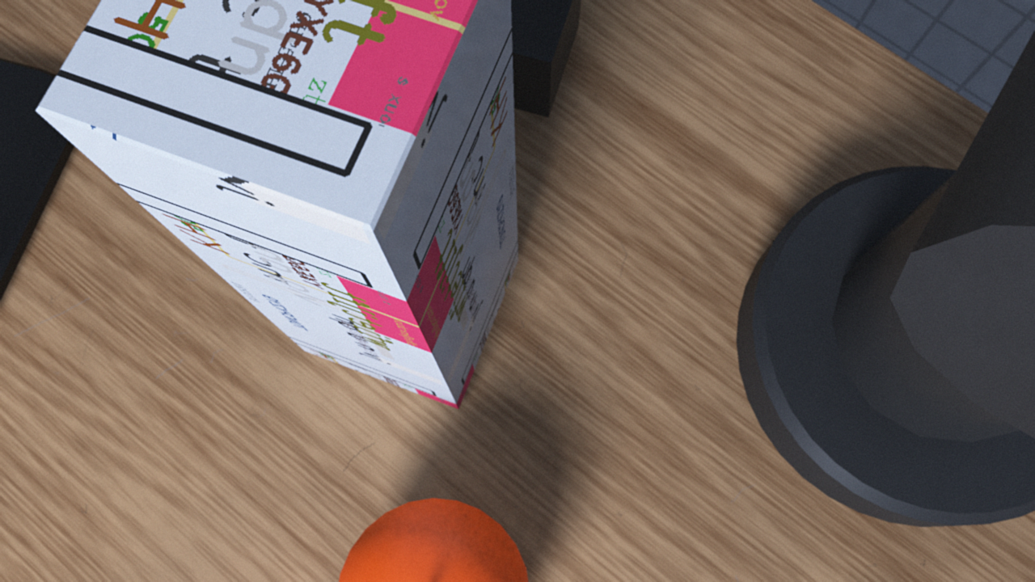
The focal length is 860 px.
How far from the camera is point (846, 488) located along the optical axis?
31.9 cm

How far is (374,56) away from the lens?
0.167 m

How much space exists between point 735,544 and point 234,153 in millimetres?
261

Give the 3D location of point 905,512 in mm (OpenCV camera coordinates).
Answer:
(141, 81, 314)

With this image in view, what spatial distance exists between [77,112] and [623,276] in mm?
249

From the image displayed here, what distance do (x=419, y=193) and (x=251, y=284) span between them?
0.102m

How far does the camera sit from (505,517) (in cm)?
34.6

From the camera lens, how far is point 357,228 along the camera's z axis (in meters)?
0.159

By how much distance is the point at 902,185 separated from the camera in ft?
1.140

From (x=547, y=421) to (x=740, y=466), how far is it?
3.16 inches

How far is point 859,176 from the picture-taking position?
0.352 metres

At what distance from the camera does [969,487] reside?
12.34 inches

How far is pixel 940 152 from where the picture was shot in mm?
390

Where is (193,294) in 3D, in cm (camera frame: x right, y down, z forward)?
(-14.0, 0.2, 37.4)

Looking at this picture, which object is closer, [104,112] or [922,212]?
[104,112]

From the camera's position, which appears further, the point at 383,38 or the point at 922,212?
the point at 922,212

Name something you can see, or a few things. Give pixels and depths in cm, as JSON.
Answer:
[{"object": "box", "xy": [319, 162], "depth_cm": 16.0}]
